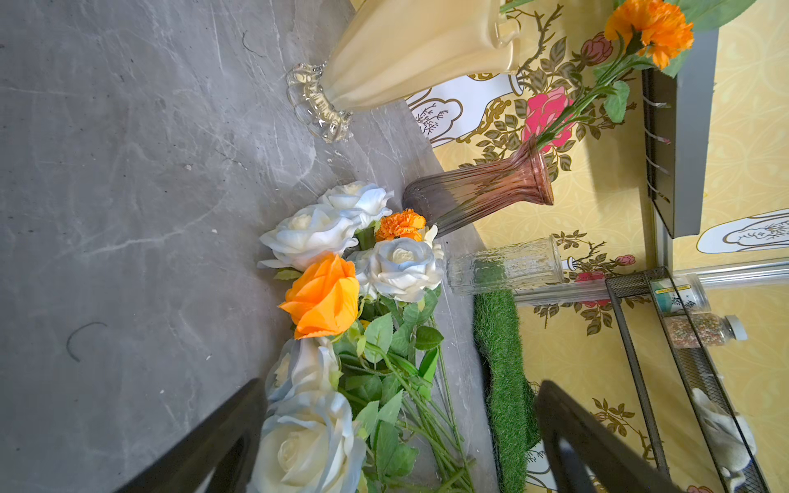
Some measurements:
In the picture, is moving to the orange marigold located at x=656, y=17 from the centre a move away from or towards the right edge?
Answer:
towards
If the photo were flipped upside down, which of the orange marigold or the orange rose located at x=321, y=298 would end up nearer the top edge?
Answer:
the orange rose
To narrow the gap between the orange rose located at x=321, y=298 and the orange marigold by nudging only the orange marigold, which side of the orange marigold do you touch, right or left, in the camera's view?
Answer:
right
